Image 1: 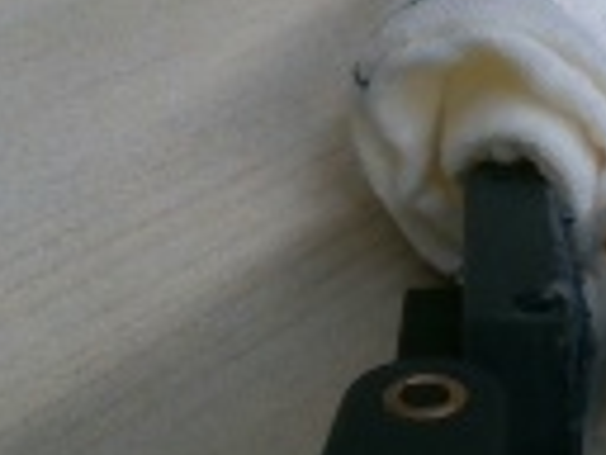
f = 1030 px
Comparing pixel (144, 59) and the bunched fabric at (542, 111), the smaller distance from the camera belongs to the bunched fabric at (542, 111).
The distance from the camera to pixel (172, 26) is 4.7 inches.
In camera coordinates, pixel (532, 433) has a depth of 3.0 inches.
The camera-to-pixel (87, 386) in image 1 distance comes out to 4.0 inches.
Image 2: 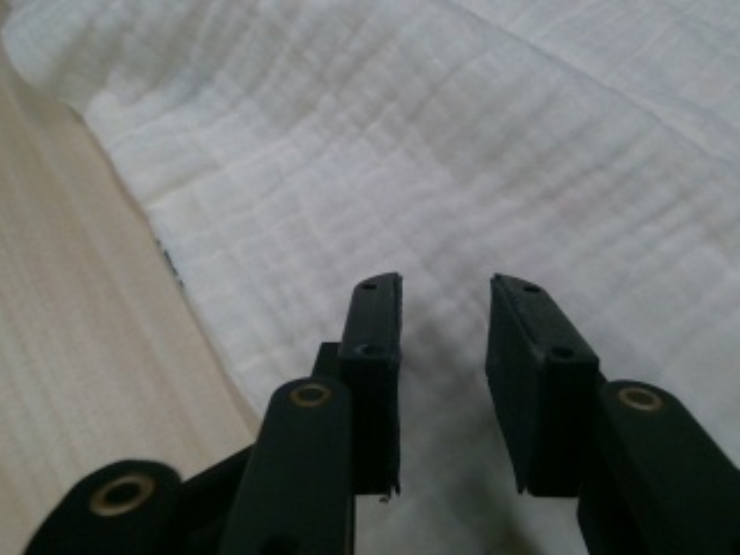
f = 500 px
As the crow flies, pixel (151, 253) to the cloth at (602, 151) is 4.6 inches.
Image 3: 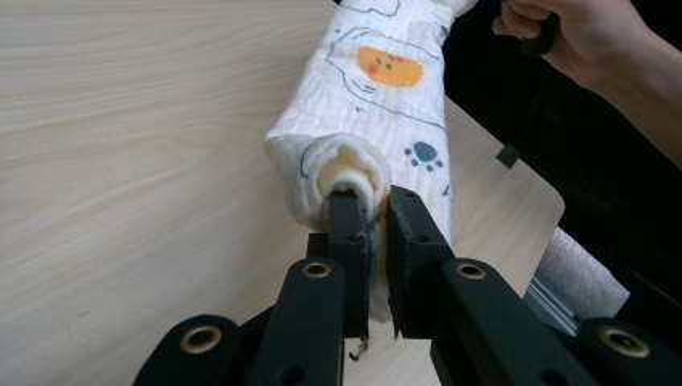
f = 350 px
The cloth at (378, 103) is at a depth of 6.6 inches.
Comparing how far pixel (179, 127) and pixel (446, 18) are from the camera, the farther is pixel (179, 127).
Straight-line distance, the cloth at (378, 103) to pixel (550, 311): 50.2 inches.
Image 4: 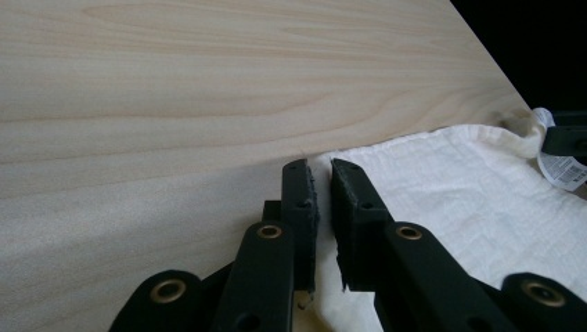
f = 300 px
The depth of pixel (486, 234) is 7.2 inches.
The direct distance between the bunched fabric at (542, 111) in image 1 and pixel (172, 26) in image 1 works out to 1.8 inches.
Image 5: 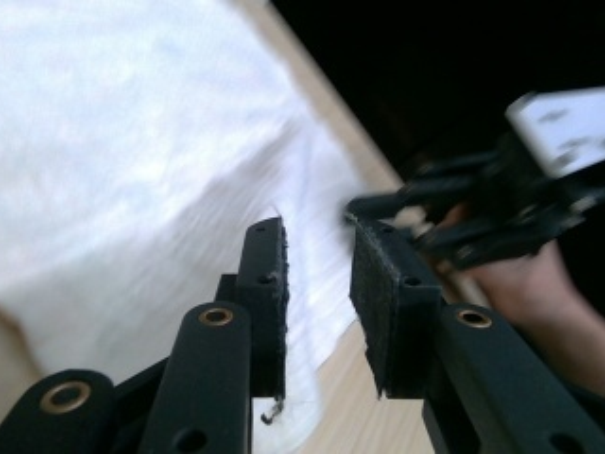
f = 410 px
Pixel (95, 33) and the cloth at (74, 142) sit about 3.5 inches from each other.
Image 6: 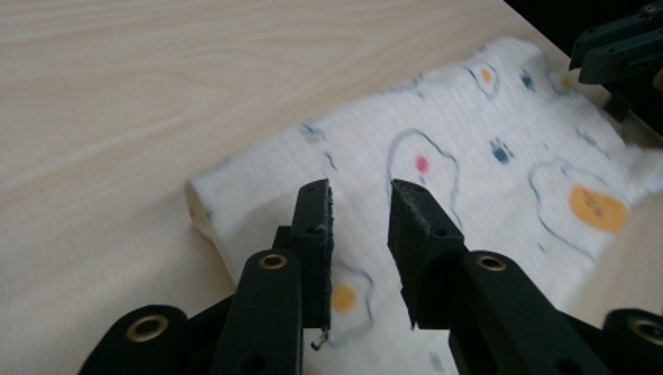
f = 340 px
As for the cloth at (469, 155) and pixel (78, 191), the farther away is the cloth at (469, 155).
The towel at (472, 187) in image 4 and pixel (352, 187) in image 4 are 5.9 inches apart.
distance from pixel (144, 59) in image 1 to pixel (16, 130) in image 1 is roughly 0.6 inches
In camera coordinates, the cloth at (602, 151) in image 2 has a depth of 4.8 inches.
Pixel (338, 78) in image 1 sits 4.3 inches from the camera.
